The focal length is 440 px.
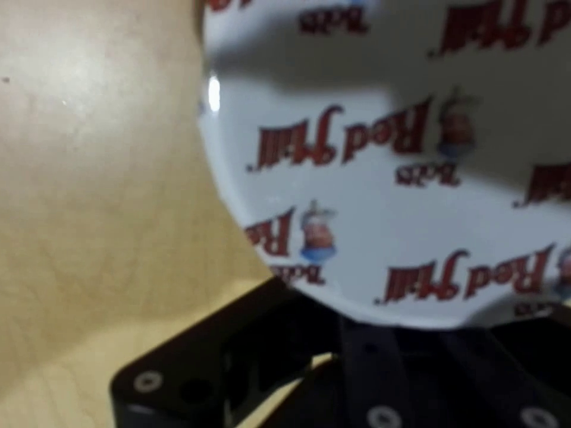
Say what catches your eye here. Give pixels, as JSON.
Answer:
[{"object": "smooth printed lid", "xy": [430, 196]}]

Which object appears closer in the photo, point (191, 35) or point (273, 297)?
point (273, 297)

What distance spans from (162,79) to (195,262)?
0.074 m

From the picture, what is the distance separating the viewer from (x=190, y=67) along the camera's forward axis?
0.159 metres

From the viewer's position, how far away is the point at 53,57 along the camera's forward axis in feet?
0.528

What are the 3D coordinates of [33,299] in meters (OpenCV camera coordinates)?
(-0.112, 0.038, 0.192)

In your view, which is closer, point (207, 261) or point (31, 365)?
point (207, 261)

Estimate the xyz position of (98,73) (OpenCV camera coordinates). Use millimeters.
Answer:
(-70, -52, 162)

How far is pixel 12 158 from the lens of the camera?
0.173 meters

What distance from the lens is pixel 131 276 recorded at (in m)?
0.186

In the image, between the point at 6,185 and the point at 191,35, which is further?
the point at 6,185

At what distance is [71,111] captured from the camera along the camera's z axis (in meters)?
0.166

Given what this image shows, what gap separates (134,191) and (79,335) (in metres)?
0.075

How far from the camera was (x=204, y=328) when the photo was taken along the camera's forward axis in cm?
10.1

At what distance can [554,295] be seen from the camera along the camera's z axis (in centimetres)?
8.0

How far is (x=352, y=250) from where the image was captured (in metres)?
0.079

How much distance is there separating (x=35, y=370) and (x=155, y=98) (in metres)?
0.141

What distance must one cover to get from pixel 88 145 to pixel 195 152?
0.139 ft
